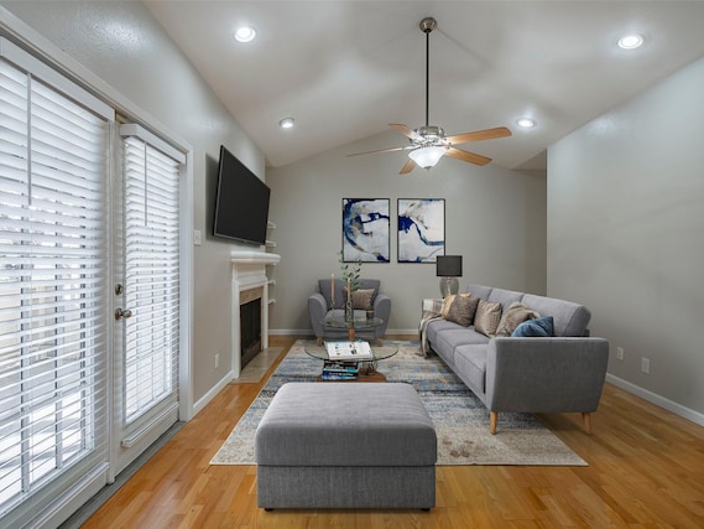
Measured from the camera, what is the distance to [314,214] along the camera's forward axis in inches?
245

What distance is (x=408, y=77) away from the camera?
4.34 meters

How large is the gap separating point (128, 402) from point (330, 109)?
11.7 feet

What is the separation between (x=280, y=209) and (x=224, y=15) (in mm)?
3753

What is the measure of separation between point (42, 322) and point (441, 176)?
559 centimetres

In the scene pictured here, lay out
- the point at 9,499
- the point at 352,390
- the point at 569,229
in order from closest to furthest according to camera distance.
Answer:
the point at 9,499, the point at 352,390, the point at 569,229

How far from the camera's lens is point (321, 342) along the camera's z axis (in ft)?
17.1

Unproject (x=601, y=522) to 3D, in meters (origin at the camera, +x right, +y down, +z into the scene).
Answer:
(1.09, 1.12, 1.78)

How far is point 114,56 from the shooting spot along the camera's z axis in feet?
6.58

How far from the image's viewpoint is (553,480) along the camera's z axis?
6.98ft

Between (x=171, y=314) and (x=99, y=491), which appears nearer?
(x=99, y=491)

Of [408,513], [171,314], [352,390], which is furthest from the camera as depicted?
[171,314]

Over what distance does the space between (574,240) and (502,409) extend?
2.66m

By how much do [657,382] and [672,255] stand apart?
3.31ft

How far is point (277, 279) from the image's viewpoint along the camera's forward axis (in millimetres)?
6234

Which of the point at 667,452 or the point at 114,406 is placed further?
the point at 667,452

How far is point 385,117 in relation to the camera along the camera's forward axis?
5.57m

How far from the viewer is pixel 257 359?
466 centimetres

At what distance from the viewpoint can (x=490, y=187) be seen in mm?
6341

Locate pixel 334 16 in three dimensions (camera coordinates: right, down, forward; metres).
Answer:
(-0.12, -1.77, 2.91)

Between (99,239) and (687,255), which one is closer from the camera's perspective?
(99,239)

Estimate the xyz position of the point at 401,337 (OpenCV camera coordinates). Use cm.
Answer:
(72, 107, 598)

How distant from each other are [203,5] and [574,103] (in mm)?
3396
